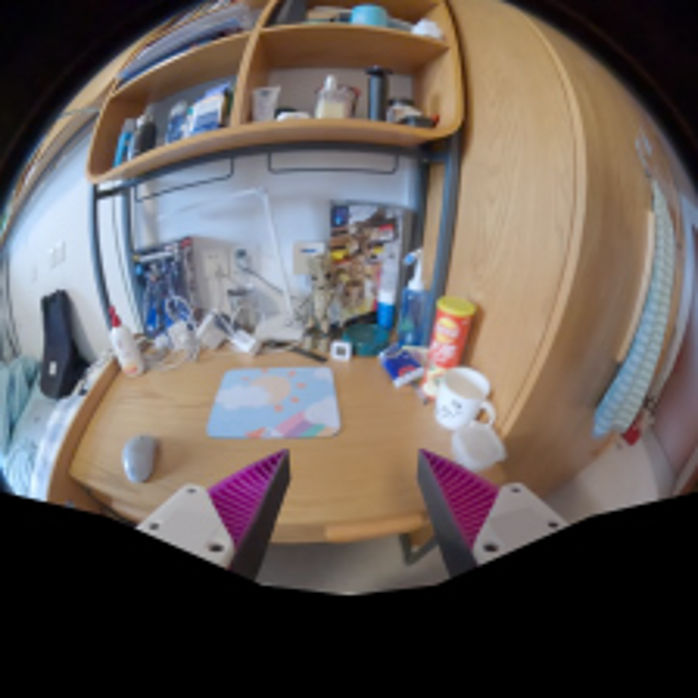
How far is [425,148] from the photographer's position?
50.8 cm

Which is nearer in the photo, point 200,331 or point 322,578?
point 200,331

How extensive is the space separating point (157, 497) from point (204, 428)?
0.593ft

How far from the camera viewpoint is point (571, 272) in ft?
0.852

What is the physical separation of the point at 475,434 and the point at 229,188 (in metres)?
0.832

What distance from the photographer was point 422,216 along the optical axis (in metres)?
0.678

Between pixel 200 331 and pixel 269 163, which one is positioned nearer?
pixel 269 163

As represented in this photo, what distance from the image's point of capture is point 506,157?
1.050 ft

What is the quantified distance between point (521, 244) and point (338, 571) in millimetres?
1167

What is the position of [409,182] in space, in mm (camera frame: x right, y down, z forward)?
(170, -470, 657)

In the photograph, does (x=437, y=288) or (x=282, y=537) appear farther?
(x=437, y=288)

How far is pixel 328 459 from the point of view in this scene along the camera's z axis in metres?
0.434

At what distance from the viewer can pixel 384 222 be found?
65.1cm

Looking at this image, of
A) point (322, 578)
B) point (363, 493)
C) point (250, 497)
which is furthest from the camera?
point (322, 578)

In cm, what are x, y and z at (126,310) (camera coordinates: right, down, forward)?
(-80.1, -13.7, 71.8)

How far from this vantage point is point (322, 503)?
1.190ft

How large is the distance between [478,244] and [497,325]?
0.544 ft

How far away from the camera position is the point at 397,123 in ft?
1.552

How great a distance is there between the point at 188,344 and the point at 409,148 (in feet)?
2.501

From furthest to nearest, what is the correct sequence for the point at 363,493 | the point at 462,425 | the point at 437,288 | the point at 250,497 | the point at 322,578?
the point at 322,578 > the point at 437,288 > the point at 462,425 > the point at 363,493 > the point at 250,497

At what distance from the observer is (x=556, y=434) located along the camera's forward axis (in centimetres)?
50.5

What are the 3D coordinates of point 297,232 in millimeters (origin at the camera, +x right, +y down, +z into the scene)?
(-146, -326, 709)

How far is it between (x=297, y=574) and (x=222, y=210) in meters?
1.284
